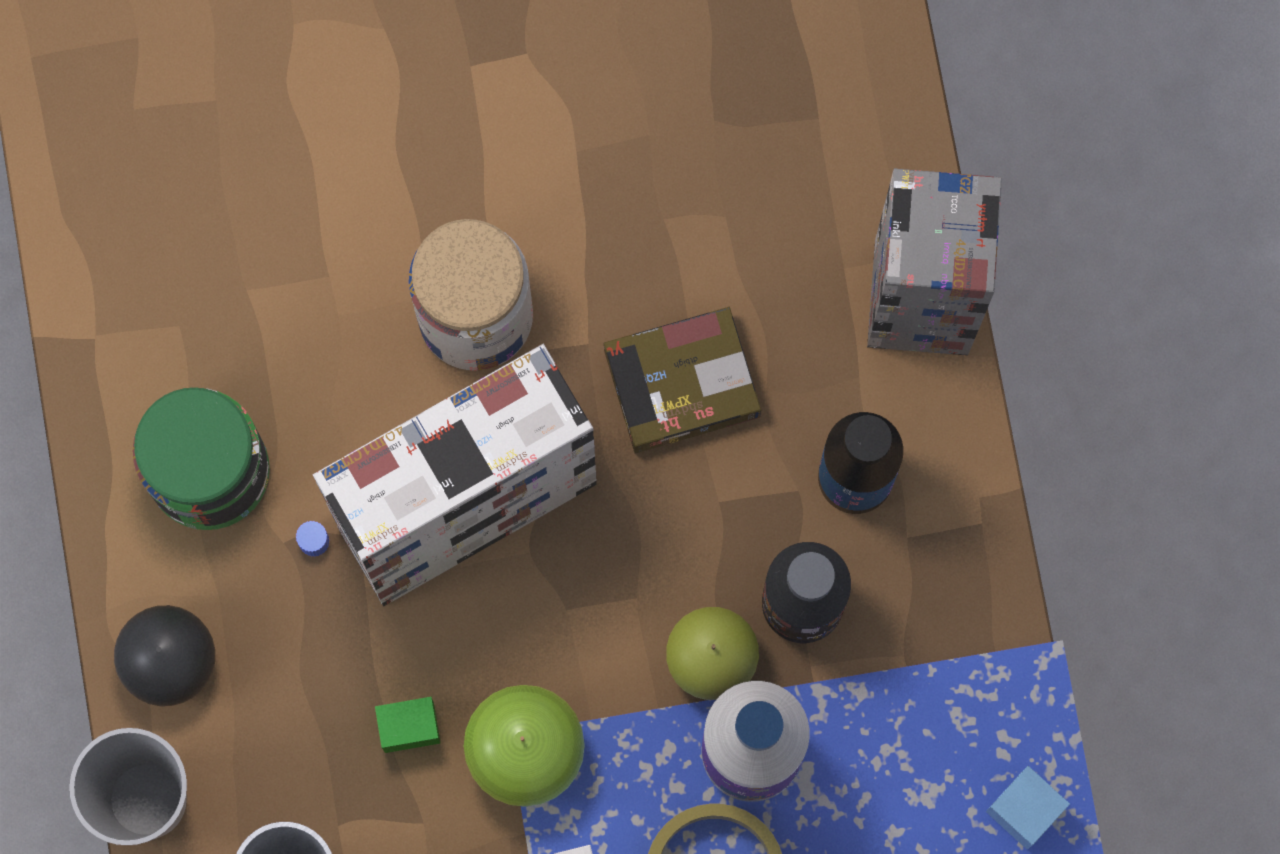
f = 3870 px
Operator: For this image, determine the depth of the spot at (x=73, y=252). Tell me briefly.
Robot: About 2.64 m from the camera.
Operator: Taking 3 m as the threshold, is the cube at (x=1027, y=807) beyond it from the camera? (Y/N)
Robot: N
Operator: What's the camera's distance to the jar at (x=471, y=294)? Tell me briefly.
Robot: The depth is 2.50 m.
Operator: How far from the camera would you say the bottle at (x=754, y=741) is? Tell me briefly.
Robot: Estimated at 2.41 m.
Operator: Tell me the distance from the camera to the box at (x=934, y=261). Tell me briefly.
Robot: It's 2.44 m away.
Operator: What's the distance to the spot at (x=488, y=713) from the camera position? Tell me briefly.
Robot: About 2.52 m.
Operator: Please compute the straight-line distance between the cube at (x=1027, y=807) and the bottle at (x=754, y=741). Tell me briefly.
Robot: I'd say 0.22 m.
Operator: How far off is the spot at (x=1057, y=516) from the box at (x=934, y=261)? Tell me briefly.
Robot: Just about 1.06 m.
